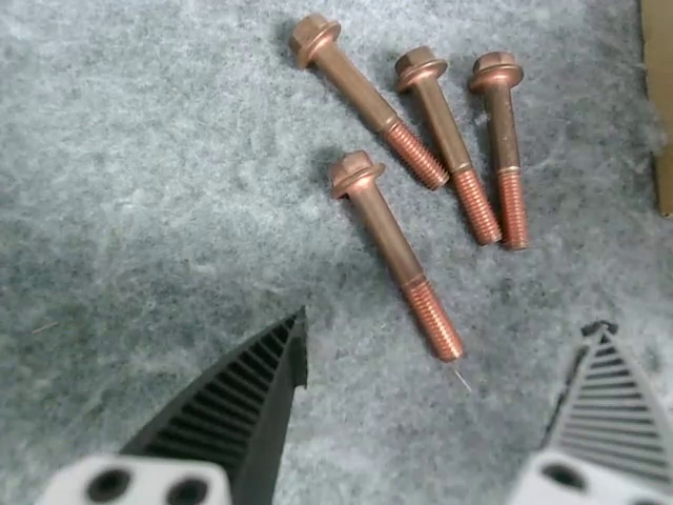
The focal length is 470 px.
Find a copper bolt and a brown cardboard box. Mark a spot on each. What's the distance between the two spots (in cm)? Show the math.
Copper bolt: pixel (419, 68), depth ≈ 17.4 cm
Brown cardboard box: pixel (663, 94), depth ≈ 20.8 cm
Difference across the image ≈ 11.3 cm
Depth difference = 20.8 − 17.4 = 3.4 cm
Distance = √(difference across the image² + depth difference²) = √(11.3² + 3.4²) = 11.8 cm
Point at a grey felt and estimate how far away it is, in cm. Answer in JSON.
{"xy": [171, 220], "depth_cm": 15.0}
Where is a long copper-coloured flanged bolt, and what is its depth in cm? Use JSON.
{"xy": [353, 174], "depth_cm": 15.6}
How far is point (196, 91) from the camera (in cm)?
16.4
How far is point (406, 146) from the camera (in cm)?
17.2
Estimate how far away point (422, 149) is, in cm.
17.3
